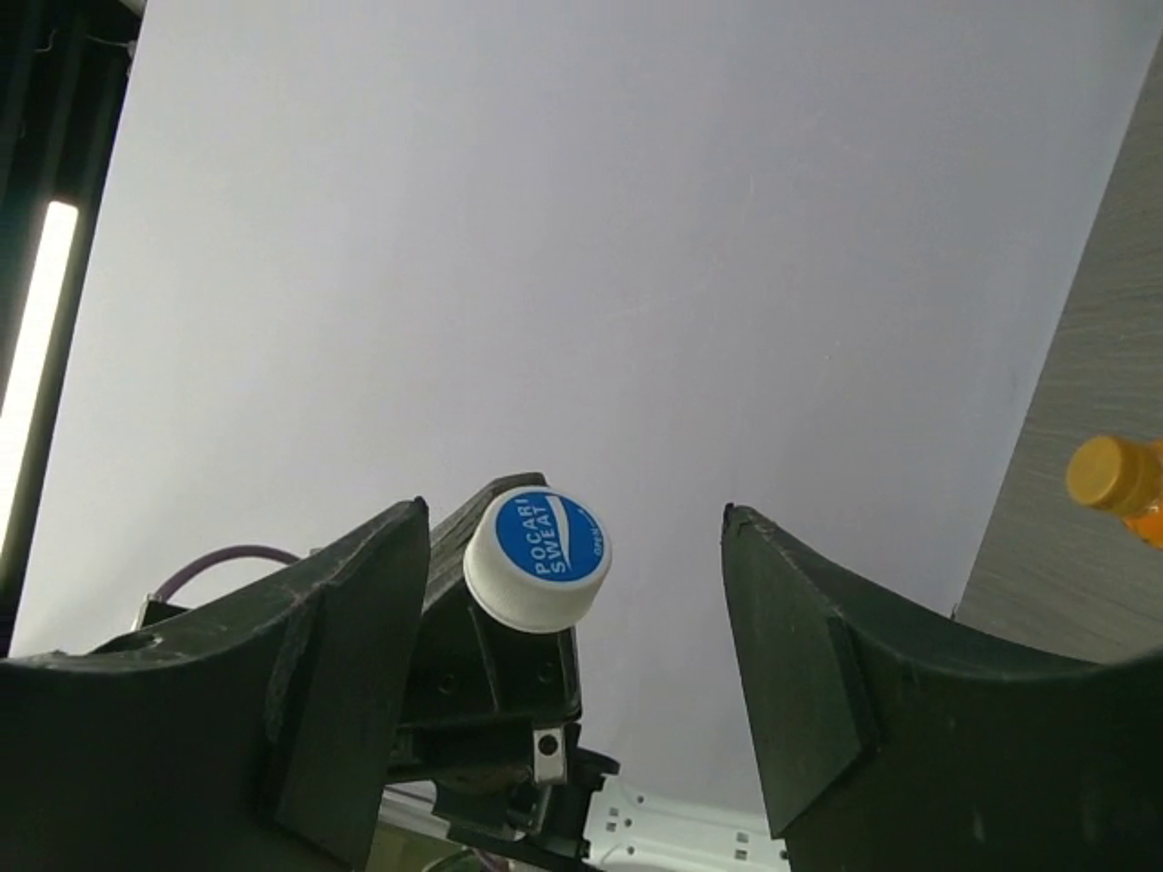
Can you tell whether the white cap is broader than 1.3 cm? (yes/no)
Yes.
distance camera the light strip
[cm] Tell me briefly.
Maybe 184.7 cm.
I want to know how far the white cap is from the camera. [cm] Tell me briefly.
Around 14.7 cm.
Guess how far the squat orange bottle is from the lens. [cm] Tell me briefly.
The depth is 35.9 cm.
